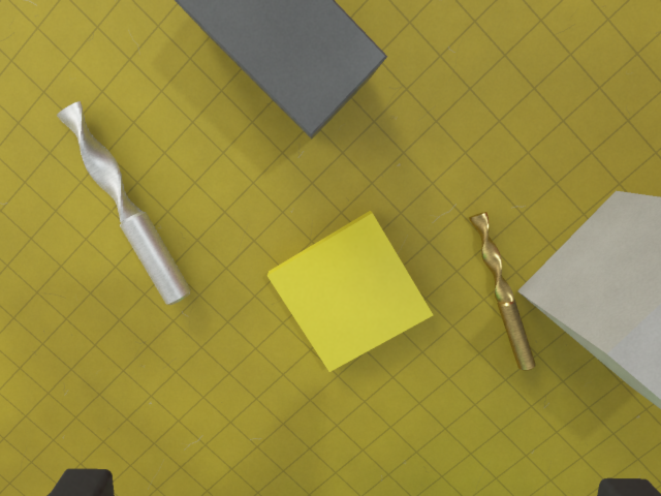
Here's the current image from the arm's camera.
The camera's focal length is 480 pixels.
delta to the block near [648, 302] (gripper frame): 9.6 centimetres right, then 0.8 centimetres up, then 7.0 centimetres forward.
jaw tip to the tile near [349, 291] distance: 12.6 centimetres.
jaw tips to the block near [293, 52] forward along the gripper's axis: 8.9 centimetres.
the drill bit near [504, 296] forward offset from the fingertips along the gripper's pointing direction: 12.5 centimetres.
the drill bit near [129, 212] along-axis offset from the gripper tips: 12.8 centimetres.
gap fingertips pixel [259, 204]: 14.1 centimetres.
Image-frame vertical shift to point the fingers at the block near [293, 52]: Up.
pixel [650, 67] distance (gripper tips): 20.2 centimetres.
